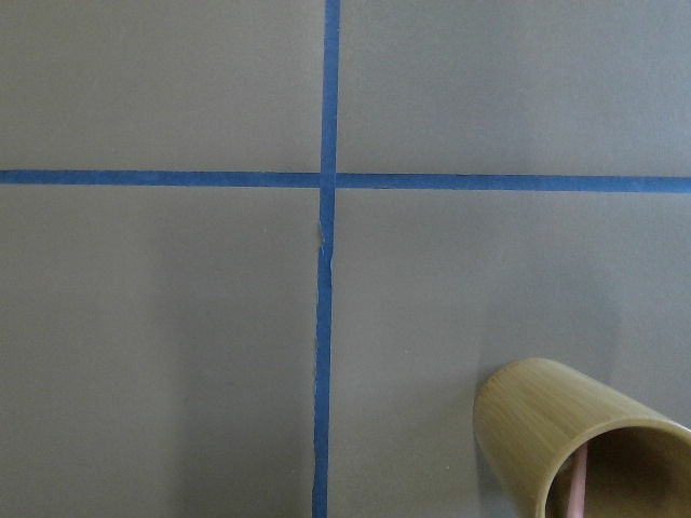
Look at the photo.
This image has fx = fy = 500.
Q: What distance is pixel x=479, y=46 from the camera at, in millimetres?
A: 325 millimetres.
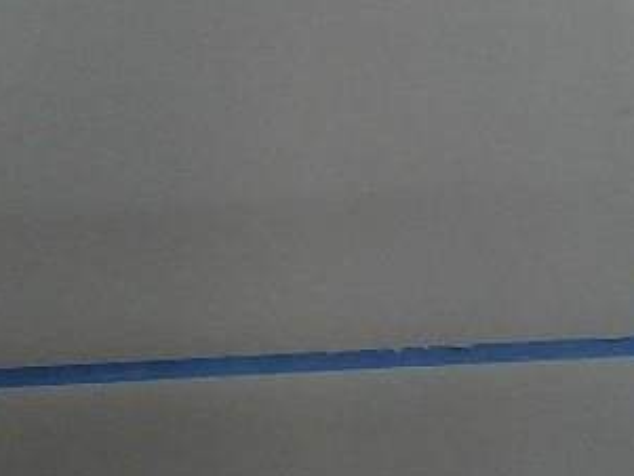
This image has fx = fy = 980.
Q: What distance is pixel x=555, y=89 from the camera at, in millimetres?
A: 486 millimetres.
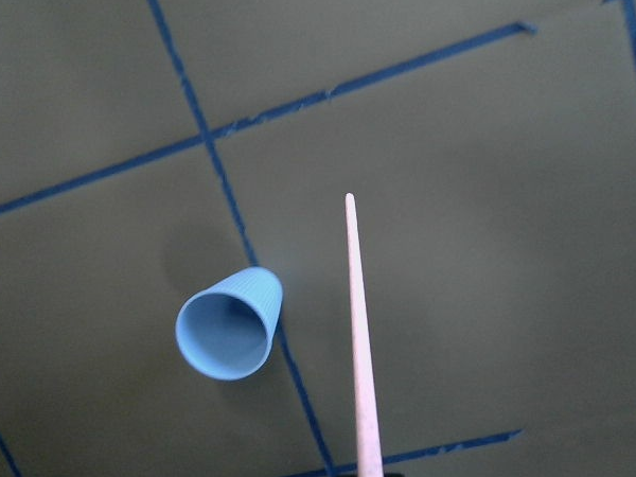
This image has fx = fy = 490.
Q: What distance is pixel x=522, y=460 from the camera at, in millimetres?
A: 508 millimetres.
